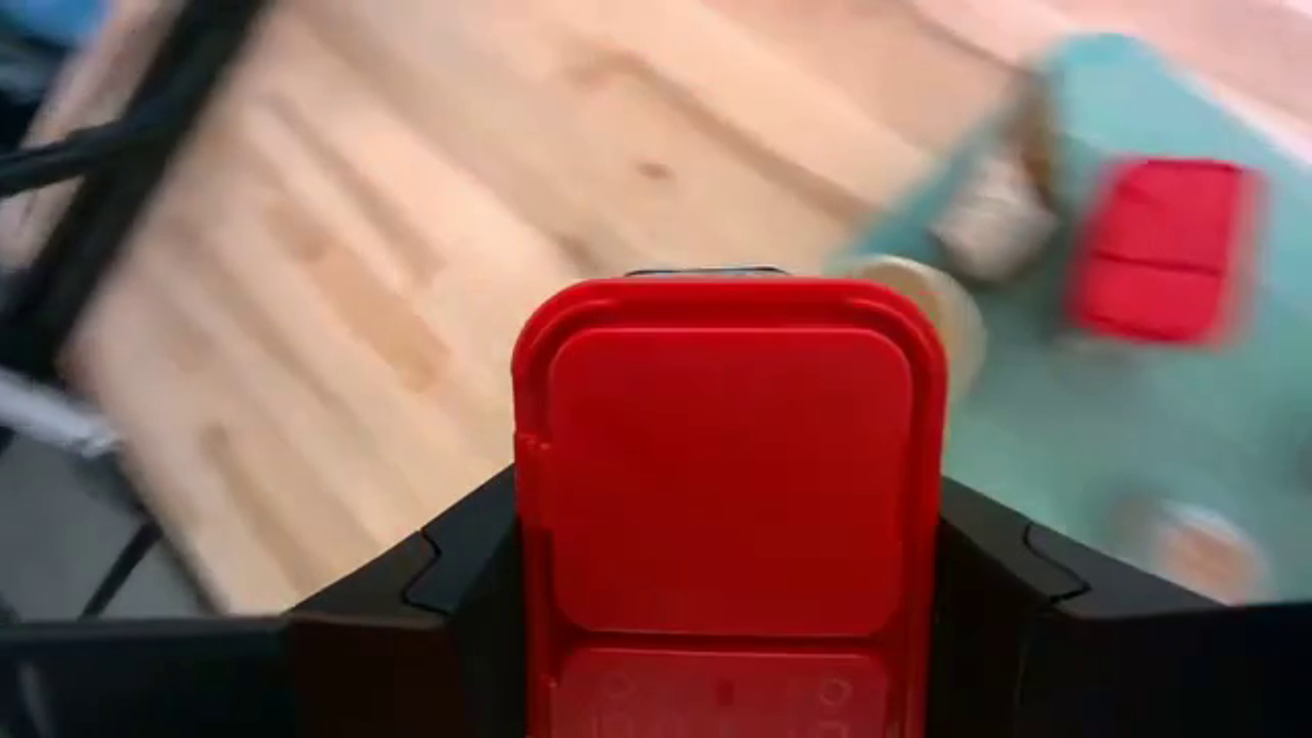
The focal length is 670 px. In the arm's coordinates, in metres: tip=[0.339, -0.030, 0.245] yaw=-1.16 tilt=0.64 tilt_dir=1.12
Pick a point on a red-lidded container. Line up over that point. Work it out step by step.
Red-lidded container: at (730, 482)
Going straight down, the gripper lands at: (717, 478)
Gap right in the picture ≈ 0.014 m
Gap up in the picture ≈ 0.003 m
Picture right, in the arm's axes = (cos(yaw), sin(yaw)) = (cos(-1.16), sin(-1.16)) = (0.399, -0.917)
Picture up, in the arm's axes = (-sin(yaw), cos(yaw)) = (0.917, 0.399)
Move = gap right × picture right + gap up × picture up = 0.014 × (0.399, -0.917) + 0.003 × (0.917, 0.399) = (0.008, -0.012) m
Goal = tip + move = (0.339, -0.030) + (0.008, -0.012) = (0.347, -0.042) m
Length of the move = √(0.008² + (-0.012)²) = 0.014 m
Lined up to begin with (within 0.02 m)? 0.014 < 0.02, so yes
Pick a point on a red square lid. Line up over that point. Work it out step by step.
Red square lid: at (538, 511)
Going straight down, the gripper lands at: (717, 478)
Gap right in the picture ≈ -0.006 m
Gap up in the picture ≈ -0.002 m
Picture right, in the arm's axes = (cos(yaw), sin(yaw)) = (cos(-1.16), sin(-1.16)) = (0.399, -0.917)
Picture up, in the arm's axes = (-sin(yaw), cos(yaw)) = (0.917, 0.399)
Move = gap right × picture right + gap up × picture up = -0.006 × (0.399, -0.917) + (-0.002) × (0.917, 0.399) = (-0.004, 0.005) m
Goal = tip + move = (0.339, -0.030) + (-0.004, 0.005) = (0.335, -0.025) m
Length of the move = √((-0.004)² + 0.005²) = 0.006 m
Lined up to begin with (within 0.02 m)? 0.006 < 0.02, so yes
